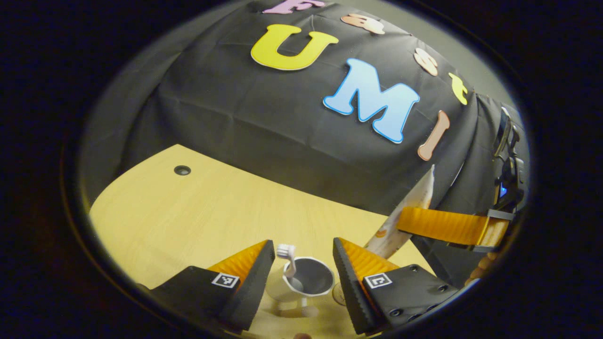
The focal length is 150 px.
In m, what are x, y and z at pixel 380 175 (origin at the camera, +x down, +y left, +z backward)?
(0.019, -0.394, -0.678)

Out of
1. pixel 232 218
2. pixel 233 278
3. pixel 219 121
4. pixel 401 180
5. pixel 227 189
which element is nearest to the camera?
pixel 233 278

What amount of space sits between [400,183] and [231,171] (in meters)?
0.839

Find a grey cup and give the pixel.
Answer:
(306,278)

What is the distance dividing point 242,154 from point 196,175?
24.0 centimetres

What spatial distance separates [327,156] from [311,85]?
347 millimetres

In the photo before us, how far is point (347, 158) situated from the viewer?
63.7 centimetres

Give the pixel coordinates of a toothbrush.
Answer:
(290, 266)

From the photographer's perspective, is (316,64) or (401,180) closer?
(316,64)

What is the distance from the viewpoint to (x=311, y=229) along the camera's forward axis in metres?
0.444

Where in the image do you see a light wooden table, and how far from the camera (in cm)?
(198, 212), 29.7 cm

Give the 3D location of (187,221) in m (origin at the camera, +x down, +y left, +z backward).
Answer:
(0.129, 0.259, -0.254)

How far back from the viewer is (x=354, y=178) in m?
0.675

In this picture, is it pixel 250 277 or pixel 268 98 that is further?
pixel 268 98

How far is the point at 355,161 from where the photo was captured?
2.114 feet

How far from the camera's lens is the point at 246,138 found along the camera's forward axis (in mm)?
581

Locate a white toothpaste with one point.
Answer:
(393, 237)

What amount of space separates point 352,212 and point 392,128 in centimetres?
48.9

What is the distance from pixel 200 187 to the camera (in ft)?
1.227

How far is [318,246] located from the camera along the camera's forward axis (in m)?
0.381

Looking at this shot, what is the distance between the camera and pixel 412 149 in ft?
2.032
